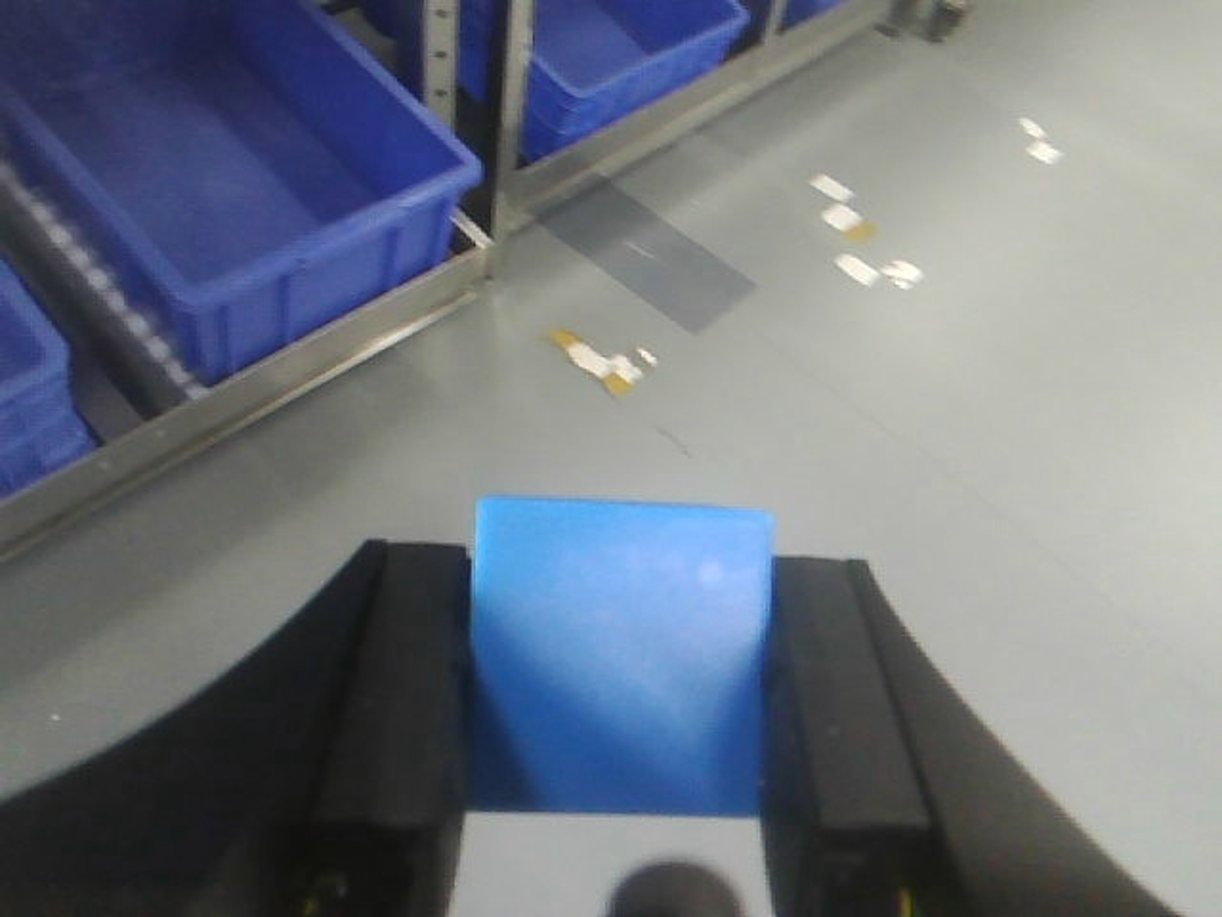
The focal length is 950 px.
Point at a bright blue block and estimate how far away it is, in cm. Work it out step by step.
Pixel: (621, 612)
Endpoints: (616, 813), (624, 506)
Size in pixels = sqrt((624 - 616)^2 + (813 - 506)^2) = 307 px
Physical size: about 3.5 cm
Distance = focal length * physical size / size in pixels = 950 * 3.5 / 307 = 10.8 cm
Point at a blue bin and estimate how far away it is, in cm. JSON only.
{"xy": [256, 180], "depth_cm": 203.4}
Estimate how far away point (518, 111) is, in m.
2.054
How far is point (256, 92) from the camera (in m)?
2.207
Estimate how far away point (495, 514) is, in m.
0.105
